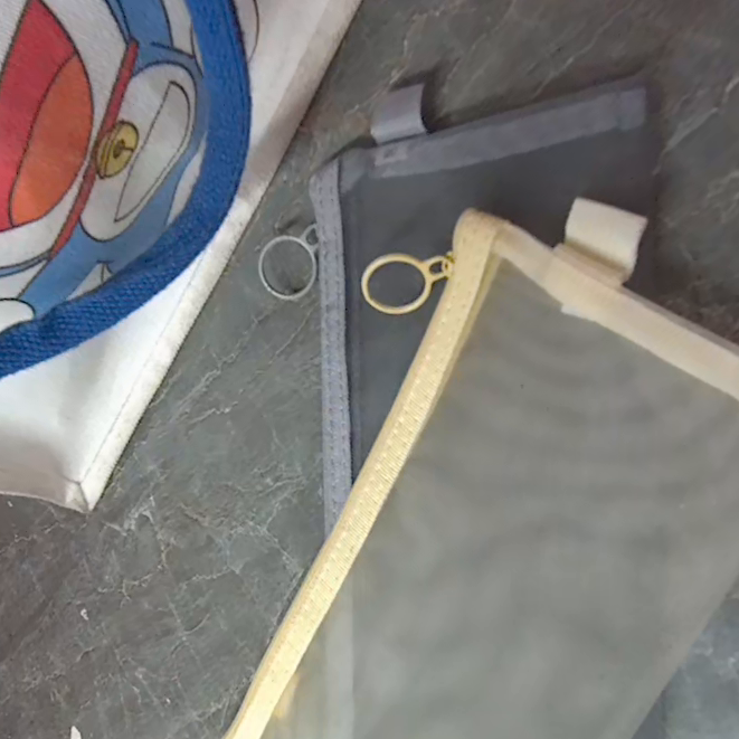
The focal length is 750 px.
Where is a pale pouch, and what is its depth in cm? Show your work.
Position in the image: (594, 448)
Edge pixels: (351, 490), (660, 691)
Size in the image = sqrt((660 - 351)^2 + (691 - 490)^2) = 369 px
Actual size: about 11.7 cm
Distance from the camera = focal length * actual size / size in the image = 750 * 11.7 / 369 = 23.8 cm
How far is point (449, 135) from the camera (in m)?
0.260
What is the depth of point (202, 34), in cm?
20.5
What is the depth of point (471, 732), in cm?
26.4
